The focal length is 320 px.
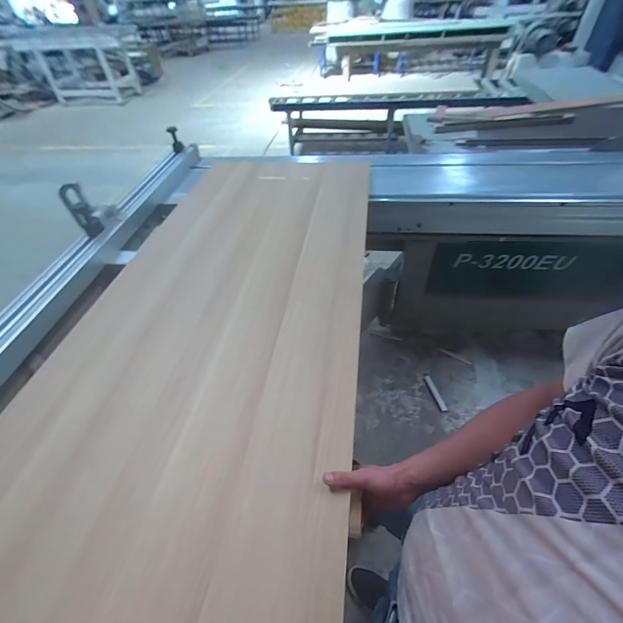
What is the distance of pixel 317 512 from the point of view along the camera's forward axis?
1.615 feet

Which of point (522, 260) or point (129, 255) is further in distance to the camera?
point (522, 260)

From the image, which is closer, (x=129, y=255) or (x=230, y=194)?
(x=129, y=255)

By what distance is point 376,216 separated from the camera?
1.26 metres

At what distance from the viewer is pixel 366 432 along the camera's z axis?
1446 mm

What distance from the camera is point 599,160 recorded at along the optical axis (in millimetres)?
1337

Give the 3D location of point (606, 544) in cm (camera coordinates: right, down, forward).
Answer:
(17.6, 13.9, 19.0)

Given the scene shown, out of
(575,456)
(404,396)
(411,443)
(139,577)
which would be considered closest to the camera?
(575,456)

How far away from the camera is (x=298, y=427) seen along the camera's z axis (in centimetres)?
66.8

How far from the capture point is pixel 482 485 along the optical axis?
317 mm

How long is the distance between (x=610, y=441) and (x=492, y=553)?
0.14 meters

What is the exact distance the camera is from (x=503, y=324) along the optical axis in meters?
1.66

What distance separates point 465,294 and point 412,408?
0.61 meters

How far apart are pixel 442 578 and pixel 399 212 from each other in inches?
45.51

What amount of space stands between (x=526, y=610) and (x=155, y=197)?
5.477 feet

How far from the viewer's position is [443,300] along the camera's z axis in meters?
1.61

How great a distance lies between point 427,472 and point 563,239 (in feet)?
4.04

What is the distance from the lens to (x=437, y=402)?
1548 mm

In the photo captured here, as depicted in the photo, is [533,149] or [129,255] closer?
[129,255]

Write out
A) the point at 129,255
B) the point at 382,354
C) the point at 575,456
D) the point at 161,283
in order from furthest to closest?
the point at 382,354, the point at 161,283, the point at 129,255, the point at 575,456

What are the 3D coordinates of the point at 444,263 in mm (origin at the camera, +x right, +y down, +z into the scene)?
(601, -215, 1440)

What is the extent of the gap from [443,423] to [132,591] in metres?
1.30

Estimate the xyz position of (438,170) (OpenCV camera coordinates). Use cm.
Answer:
(54.1, -59.8, 135.1)
